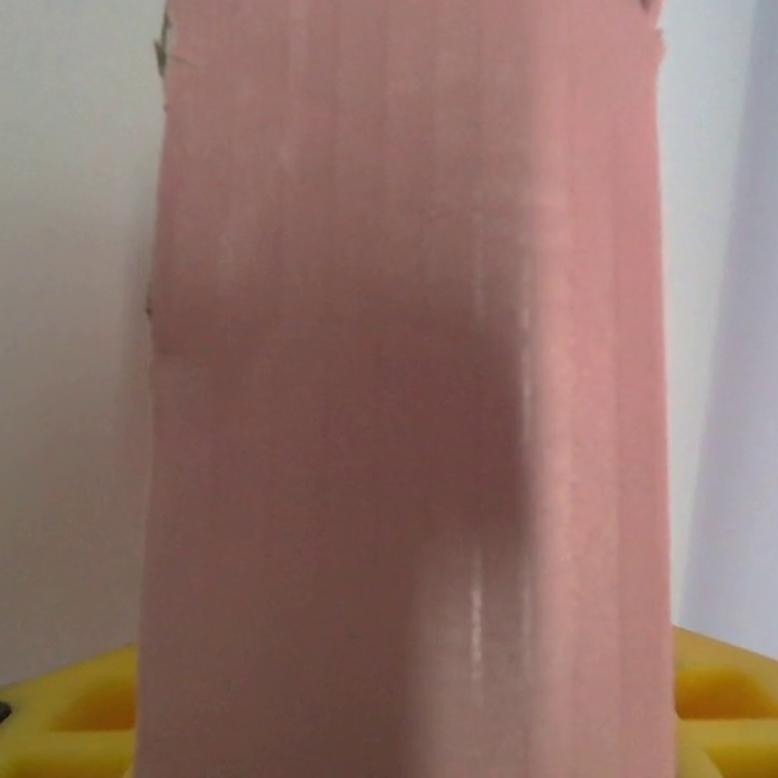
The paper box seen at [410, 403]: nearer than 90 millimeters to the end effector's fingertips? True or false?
true
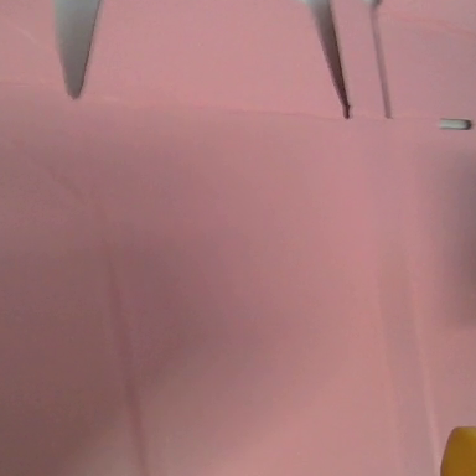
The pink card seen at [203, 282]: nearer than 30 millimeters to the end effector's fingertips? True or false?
false
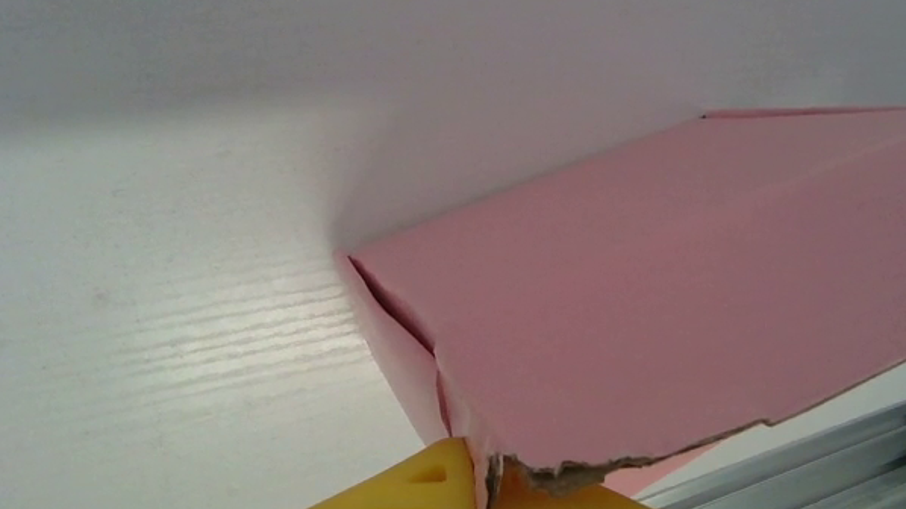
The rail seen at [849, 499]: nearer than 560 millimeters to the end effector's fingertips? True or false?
true
